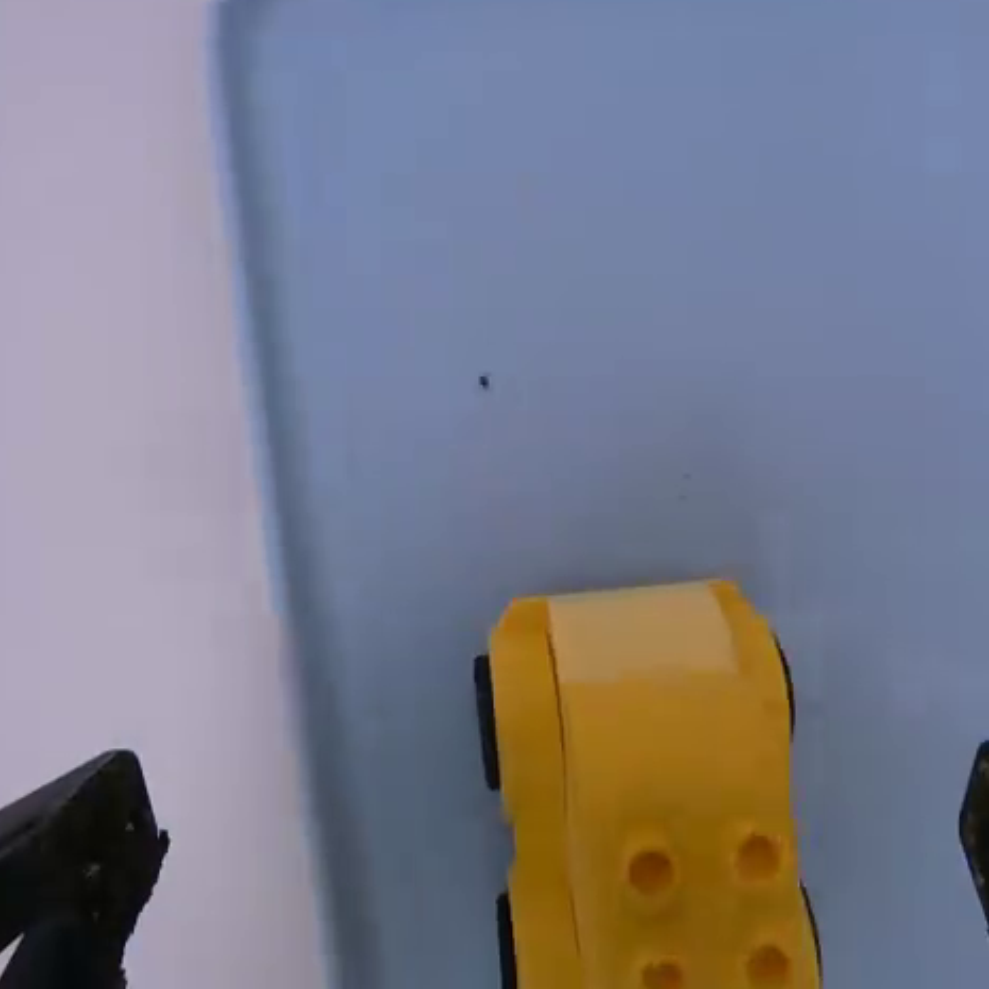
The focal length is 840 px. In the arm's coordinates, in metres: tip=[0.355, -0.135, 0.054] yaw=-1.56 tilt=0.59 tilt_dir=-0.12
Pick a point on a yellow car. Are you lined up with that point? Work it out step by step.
Yellow car: pixel (666, 785)
Spot straight below the gripper: (539, 737)
Offset right in the image ≈ 0.018 m
Offset up in the image ≈ -0.005 m
Image right, in the arm's axes = (cos(yaw), sin(yaw)) = (cos(-1.56), sin(-1.56)) = (0.011, -1.000)
Image up, in the arm's axes = (-sin(yaw), cos(yaw)) = (1.000, 0.011)
Move = offset right * image right + offset up * image up = 0.018 * (0.011, -1.000) + (-0.005) * (1.000, 0.011) = (-0.005, -0.018) m
Target = tip + move = (0.355, -0.135) + (-0.005, -0.018) = (0.350, -0.153) m
Distance to move = sqrt((-0.005)^2 + (-0.018)^2) = 0.019 m
Lined up (within 0.02 m)? 0.019 < 0.02, so yes
